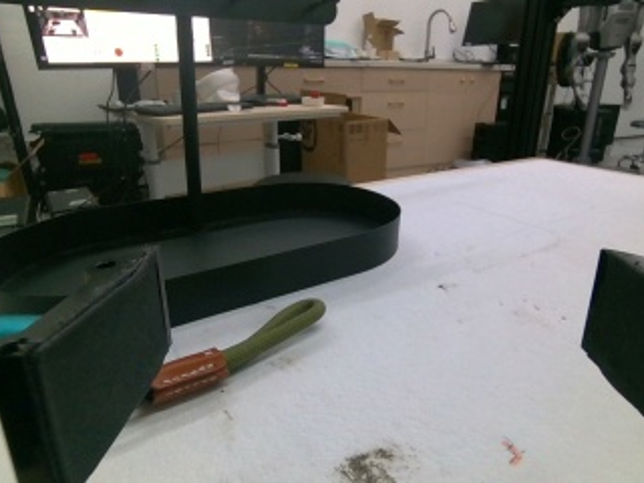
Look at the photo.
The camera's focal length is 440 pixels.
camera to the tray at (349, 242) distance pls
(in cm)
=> 29.7 centimetres.
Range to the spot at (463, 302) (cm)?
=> 27.2 centimetres.
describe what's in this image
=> A gripper's two dark jaws are over a white table with some smudges, a rounded black tray and a green cord loop with a brown end, with a lab bench, screens and a cardboard box behind.
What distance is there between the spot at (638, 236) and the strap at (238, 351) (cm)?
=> 38.9 centimetres.
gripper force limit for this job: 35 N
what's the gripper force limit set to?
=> The gripper force limit is 35 N.
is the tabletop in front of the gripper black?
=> No, it's white.
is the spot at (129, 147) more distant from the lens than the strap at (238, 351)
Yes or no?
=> Yes.
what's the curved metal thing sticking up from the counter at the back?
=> It looks like a faucet.
